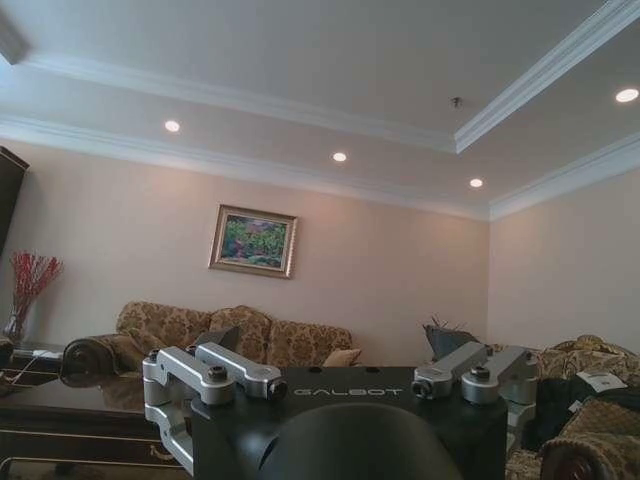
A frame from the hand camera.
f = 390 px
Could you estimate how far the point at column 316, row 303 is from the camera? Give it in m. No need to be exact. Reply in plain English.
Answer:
The z-distance from the camera to the point at column 316, row 303 is 3.86 meters.
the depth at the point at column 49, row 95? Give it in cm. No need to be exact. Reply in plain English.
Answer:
From where the picture was taken, the point at column 49, row 95 is about 316 centimeters away.
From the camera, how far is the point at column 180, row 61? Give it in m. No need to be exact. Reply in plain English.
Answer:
Seen from the camera, the point at column 180, row 61 lies at a depth of 2.71 meters.
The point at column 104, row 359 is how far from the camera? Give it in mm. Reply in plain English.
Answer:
Seen from the camera, the point at column 104, row 359 lies at a depth of 2624 millimeters.
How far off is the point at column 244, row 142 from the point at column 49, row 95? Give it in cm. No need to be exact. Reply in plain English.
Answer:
A straight line from the point at column 49, row 95 to the point at column 244, row 142 would be 161 centimeters long.
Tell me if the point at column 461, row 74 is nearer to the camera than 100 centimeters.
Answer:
No
